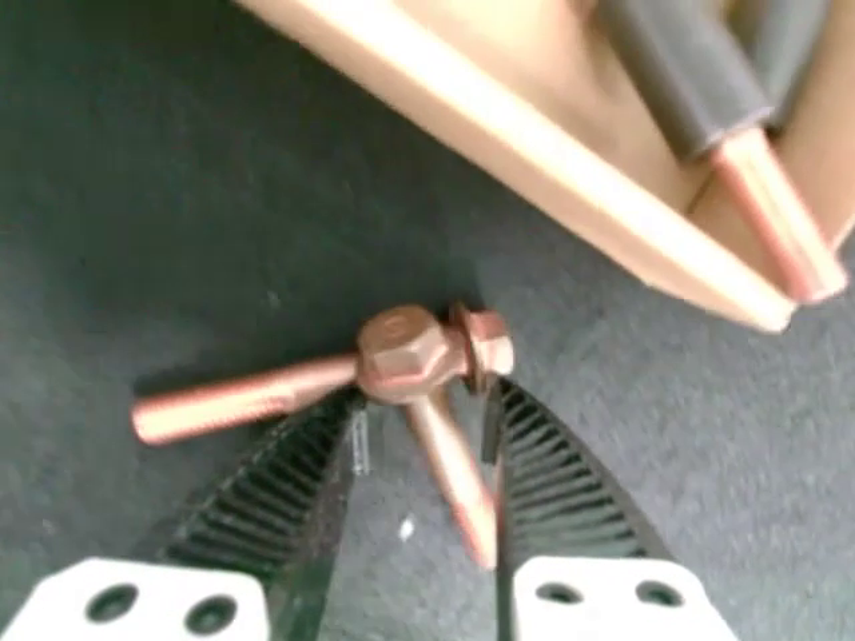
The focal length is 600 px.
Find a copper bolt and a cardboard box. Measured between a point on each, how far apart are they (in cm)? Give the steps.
Copper bolt: pixel (746, 163), depth ~ 10.1 cm
Cardboard box: pixel (595, 172), depth ~ 8.7 cm
Offset across the image ~ 2.9 cm
Depth offset = 10.1 - 8.7 = 1.4 cm
Distance = sqrt(offset across the image**2 + depth offset**2) = sqrt(2.9**2 + 1.4**2) = 3.2 cm
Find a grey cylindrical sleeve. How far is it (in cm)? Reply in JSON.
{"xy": [687, 66], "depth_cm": 10.2}
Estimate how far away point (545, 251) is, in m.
0.132
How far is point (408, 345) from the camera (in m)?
0.114
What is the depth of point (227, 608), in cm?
7.2
